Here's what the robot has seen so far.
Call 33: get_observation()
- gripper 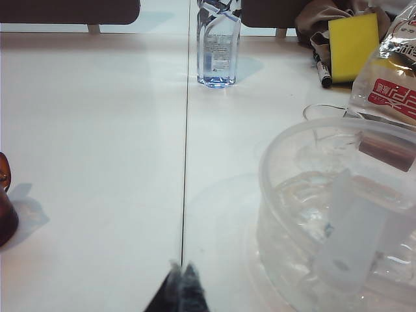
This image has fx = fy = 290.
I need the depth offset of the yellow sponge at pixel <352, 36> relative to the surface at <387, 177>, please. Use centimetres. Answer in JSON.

{"answer_cm": 19.1}

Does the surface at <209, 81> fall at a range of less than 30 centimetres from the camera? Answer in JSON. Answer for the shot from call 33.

{"answer": false}

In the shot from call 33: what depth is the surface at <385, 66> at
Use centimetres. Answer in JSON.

{"answer_cm": 34.7}

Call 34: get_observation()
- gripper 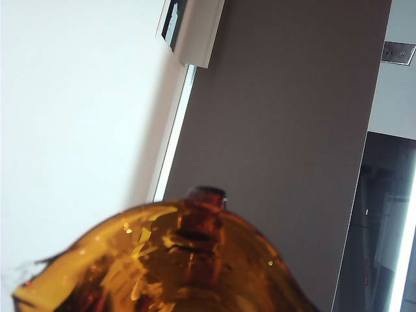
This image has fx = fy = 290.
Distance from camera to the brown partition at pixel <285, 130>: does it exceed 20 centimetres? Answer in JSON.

{"answer": true}

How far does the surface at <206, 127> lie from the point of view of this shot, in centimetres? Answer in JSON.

{"answer_cm": 54.0}

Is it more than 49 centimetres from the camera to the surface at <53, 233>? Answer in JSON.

{"answer": false}

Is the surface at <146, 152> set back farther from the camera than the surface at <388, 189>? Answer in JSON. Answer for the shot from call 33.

{"answer": true}

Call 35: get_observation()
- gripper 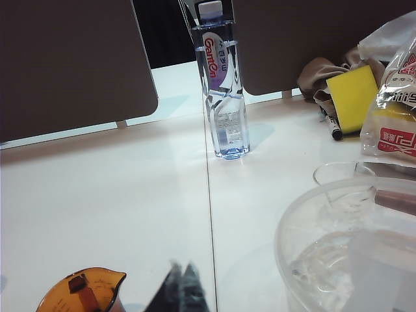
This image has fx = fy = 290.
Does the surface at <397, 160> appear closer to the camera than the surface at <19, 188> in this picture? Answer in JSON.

{"answer": true}

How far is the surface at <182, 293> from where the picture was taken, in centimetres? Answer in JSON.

{"answer_cm": 27.4}

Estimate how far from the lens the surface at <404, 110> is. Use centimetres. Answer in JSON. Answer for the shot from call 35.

{"answer_cm": 35.0}

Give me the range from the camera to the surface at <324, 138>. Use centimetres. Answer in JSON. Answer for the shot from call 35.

{"answer_cm": 49.6}

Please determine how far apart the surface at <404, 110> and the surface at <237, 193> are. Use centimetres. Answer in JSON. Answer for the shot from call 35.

{"answer_cm": 22.5}

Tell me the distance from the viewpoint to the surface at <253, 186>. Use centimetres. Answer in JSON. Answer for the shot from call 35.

{"answer_cm": 40.7}

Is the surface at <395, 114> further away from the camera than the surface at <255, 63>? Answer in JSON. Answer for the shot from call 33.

{"answer": false}

